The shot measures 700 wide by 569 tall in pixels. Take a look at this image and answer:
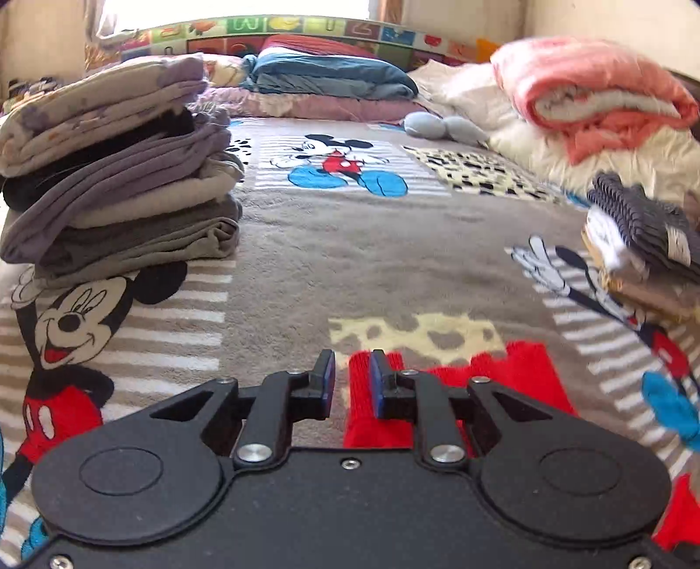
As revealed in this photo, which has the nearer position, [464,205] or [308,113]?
[464,205]

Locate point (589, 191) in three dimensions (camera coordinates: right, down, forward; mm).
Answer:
(381, -145, 407)

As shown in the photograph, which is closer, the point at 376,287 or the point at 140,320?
the point at 140,320

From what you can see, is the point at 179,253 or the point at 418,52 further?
the point at 418,52

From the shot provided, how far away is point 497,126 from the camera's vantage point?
90.3cm

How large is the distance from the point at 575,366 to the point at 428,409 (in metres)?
0.237

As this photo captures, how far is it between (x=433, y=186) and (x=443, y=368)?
1.213 ft

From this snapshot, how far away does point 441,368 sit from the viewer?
21.9 centimetres

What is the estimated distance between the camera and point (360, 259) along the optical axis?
0.315m

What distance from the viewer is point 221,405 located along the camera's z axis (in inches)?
3.01

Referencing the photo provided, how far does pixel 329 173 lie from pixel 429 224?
0.200 meters

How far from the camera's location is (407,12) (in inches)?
44.39

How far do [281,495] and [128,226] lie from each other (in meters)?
0.313

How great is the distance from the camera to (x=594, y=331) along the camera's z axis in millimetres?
267

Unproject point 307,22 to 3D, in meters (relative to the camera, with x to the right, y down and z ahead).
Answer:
(-0.190, -1.117, 1.067)

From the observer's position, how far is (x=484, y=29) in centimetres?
120.8

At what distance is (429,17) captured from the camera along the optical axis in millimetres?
1151

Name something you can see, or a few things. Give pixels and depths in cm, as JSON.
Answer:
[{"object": "Mickey Mouse blanket", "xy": [350, 245], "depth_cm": 33.4}, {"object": "red knitted garment", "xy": [516, 377], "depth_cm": 20.0}, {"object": "pink blanket", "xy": [599, 87], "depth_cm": 51.0}]
